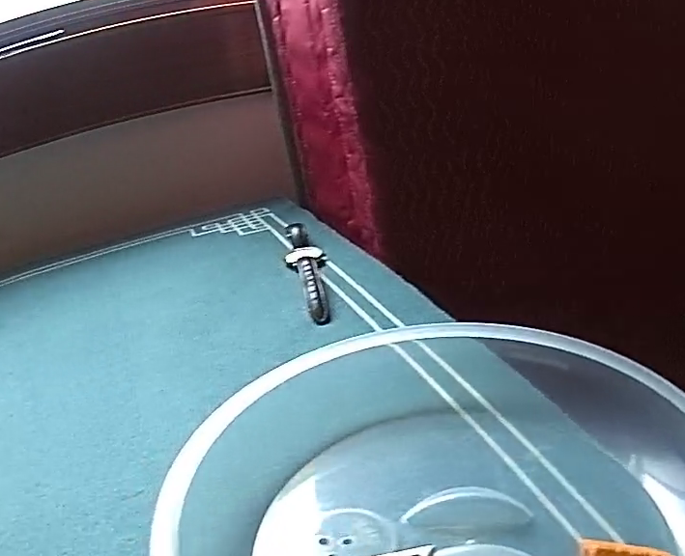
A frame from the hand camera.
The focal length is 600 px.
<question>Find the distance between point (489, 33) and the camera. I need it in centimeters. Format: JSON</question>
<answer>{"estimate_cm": 45.4}</answer>
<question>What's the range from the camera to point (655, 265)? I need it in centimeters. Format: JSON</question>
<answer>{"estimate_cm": 59.5}</answer>
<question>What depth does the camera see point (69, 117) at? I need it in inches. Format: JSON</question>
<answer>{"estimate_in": 23.5}</answer>
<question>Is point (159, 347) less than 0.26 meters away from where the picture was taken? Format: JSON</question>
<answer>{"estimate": false}</answer>
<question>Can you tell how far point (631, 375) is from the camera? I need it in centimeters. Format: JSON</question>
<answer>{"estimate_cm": 24.9}</answer>
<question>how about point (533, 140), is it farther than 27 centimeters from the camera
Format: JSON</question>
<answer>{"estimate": true}</answer>
